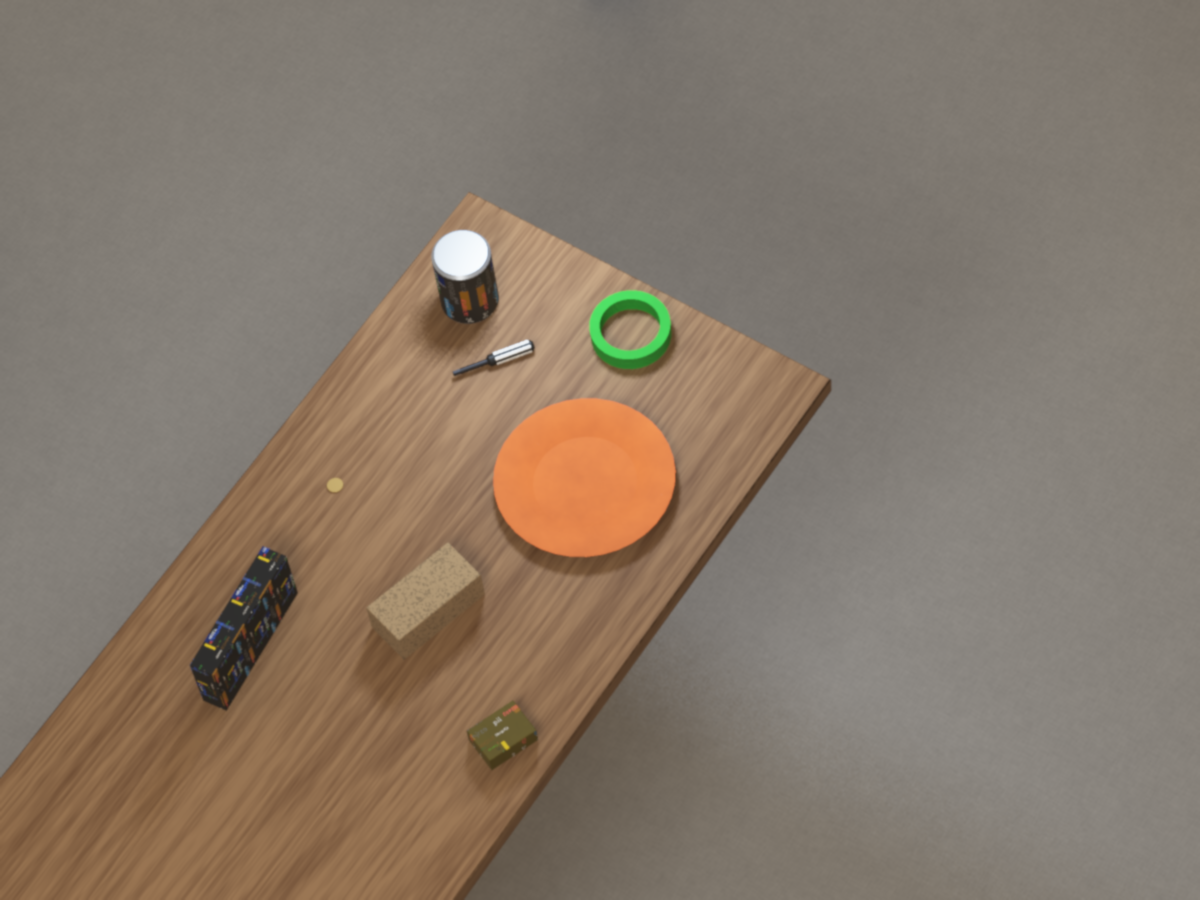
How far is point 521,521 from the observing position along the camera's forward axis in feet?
14.086

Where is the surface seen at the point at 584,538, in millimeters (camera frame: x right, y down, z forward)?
(-19, 107, 4279)

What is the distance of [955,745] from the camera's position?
16.917ft

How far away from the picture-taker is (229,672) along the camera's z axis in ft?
13.682

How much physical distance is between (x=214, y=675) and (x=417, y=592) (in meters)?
0.264

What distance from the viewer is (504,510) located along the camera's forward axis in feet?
14.107

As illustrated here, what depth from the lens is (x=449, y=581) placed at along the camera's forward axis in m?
4.216

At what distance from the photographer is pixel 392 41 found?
5879 mm

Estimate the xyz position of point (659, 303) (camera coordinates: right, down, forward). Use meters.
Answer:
(0.074, -0.183, 4.424)

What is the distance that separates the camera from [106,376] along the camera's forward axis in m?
5.588

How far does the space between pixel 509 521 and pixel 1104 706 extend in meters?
1.253

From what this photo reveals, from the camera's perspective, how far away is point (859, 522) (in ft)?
17.567

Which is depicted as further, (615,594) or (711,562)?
(711,562)

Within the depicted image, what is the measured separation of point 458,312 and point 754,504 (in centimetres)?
106.7

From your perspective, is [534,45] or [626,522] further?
[534,45]

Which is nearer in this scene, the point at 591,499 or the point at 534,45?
the point at 591,499

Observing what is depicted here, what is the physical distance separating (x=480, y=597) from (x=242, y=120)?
1.776 metres
